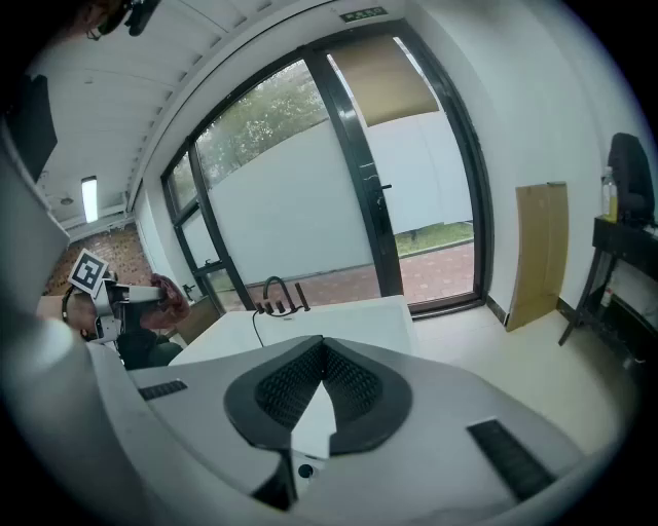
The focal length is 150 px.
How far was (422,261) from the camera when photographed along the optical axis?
3.905 feet

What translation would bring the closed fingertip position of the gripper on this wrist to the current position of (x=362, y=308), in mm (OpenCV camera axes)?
(202, 197, 716)

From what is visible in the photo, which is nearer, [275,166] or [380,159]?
[380,159]

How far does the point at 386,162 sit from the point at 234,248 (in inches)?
65.80

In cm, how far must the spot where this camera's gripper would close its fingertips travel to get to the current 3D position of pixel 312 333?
94.1

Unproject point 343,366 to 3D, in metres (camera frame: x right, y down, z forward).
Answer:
(0.010, 0.061, 0.082)

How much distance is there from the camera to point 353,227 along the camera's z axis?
46.38 inches

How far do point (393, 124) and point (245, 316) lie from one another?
1.810m

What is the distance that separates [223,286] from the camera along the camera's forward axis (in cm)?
201.9

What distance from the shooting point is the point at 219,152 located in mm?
1258

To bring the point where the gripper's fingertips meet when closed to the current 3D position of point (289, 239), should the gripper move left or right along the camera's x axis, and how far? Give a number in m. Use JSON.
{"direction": "left", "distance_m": 0.328}

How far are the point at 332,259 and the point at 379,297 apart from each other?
21.86 inches

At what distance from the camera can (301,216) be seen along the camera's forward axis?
1.254 m

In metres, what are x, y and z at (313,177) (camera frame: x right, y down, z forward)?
(-0.106, -0.670, 1.115)

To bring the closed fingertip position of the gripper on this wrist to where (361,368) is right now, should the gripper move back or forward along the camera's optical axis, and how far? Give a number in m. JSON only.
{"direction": "back", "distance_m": 0.036}

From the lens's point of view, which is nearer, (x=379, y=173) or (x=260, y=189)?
(x=379, y=173)

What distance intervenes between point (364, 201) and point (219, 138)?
1687 mm

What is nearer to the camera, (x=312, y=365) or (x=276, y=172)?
(x=312, y=365)

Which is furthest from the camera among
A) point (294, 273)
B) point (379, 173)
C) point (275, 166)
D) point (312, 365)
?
point (294, 273)

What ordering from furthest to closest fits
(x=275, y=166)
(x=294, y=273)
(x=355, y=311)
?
(x=294, y=273)
(x=275, y=166)
(x=355, y=311)

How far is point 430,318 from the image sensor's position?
1187mm

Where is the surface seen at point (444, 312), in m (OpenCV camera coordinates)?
(1.034, 0.435, 1.140)

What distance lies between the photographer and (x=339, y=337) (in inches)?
35.19

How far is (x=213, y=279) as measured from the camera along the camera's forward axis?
6.720 feet

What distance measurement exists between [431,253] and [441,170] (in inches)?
25.50

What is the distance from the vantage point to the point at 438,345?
92.5cm

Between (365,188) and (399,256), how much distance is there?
599 millimetres
